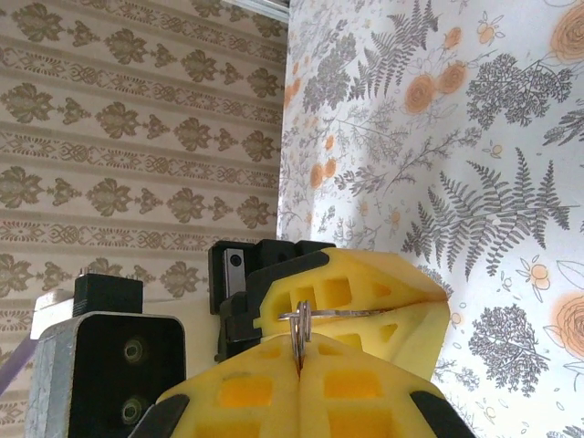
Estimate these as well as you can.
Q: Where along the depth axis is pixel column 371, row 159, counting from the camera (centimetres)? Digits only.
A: 42.9
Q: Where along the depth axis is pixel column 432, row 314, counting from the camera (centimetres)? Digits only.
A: 10.2
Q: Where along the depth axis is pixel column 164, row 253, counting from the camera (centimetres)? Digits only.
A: 66.2
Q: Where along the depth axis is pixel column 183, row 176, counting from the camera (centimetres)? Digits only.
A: 68.7
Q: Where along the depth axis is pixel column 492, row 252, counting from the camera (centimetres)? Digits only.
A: 27.9
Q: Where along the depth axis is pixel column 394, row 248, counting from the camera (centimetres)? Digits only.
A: 38.0
